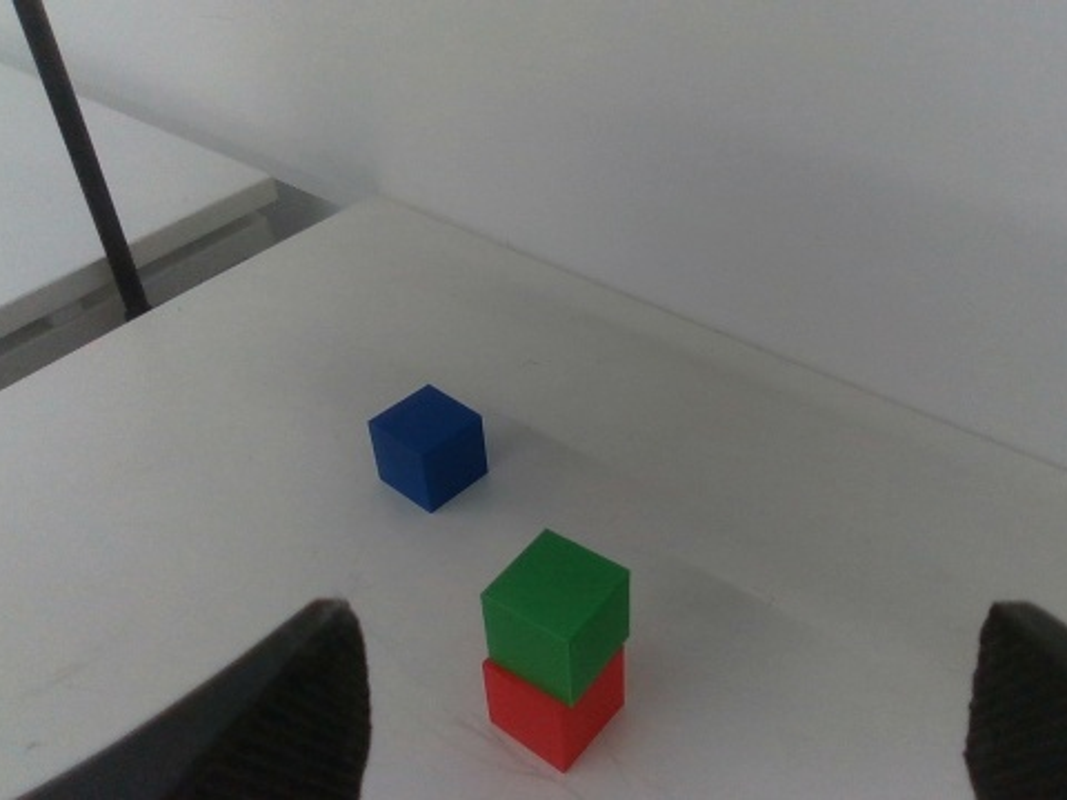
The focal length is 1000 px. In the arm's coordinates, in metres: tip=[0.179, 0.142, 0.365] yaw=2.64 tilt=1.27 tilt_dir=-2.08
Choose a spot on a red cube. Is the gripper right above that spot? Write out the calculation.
Red cube: pixel (556, 730)
Spot straight below the gripper: below the picture
Error right in the picture ≈ -0.031 m
Error up in the picture ≈ 0.213 m
Picture right, in the arm's axes = (cos(yaw), sin(yaw)) = (cos(2.64), sin(2.64)) = (-0.877, 0.481)
Picture up, in the arm's axes = (-sin(yaw), cos(yaw)) = (-0.481, -0.877)
Move = error right × picture right + error up × picture up = -0.031 × (-0.877, 0.481) + 0.213 × (-0.481, -0.877) = (-0.075, -0.202) m
Goal = tip + move = (0.179, 0.142) + (-0.075, -0.202) = (0.104, -0.060) m
Distance to move = √((-0.075)² + (-0.202)²) = 0.215 m
Lined up (within 0.02 m)? 0.215 ≥ 0.02, so no
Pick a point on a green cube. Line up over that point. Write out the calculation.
Green cube: pixel (556, 598)
Spot straight below the gripper: below the picture
Error right in the picture ≈ -0.031 m
Error up in the picture ≈ 0.228 m
Picture right, in the arm's axes = (cos(yaw), sin(yaw)) = (cos(2.64), sin(2.64)) = (-0.877, 0.481)
Picture up, in the arm's axes = (-sin(yaw), cos(yaw)) = (-0.481, -0.877)
Move = error right × picture right + error up × picture up = -0.031 × (-0.877, 0.481) + 0.228 × (-0.481, -0.877) = (-0.082, -0.215) m
Goal = tip + move = (0.179, 0.142) + (-0.082, -0.215) = (0.097, -0.073) m
Distance to move = √((-0.082)² + (-0.215)²) = 0.230 m
Lined up before moving (within 0.02 m)? 0.230 ≥ 0.02, so no
